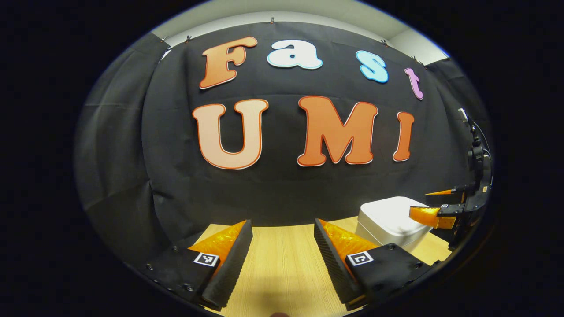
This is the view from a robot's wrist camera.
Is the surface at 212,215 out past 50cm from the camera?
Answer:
yes
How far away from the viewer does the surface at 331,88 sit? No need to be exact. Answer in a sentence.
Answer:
It's about 53cm away.
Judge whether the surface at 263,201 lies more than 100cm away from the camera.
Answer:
no
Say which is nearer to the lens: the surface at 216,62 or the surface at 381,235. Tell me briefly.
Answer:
The surface at 381,235, it seems.
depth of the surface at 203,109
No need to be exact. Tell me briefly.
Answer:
Looks like 53cm.
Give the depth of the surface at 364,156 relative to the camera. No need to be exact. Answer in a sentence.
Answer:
The depth is 59cm.
